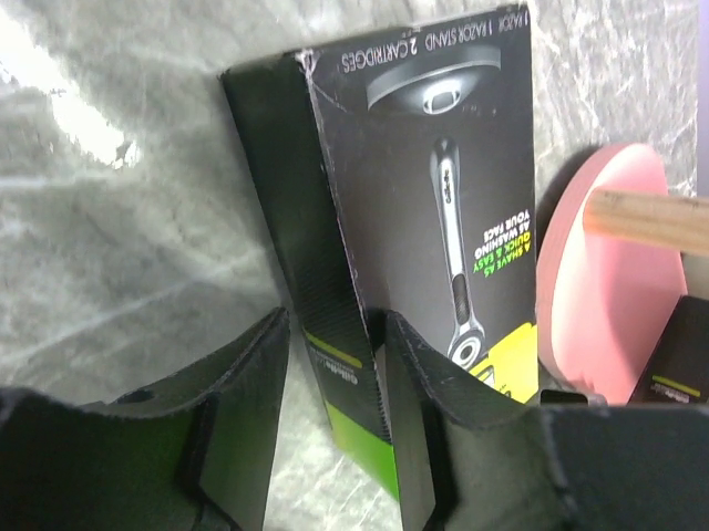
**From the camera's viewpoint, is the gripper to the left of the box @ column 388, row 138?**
Yes

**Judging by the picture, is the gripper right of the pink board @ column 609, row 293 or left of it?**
left

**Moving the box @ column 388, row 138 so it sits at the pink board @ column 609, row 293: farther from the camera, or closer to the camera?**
farther

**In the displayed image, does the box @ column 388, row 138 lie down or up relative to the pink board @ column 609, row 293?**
up

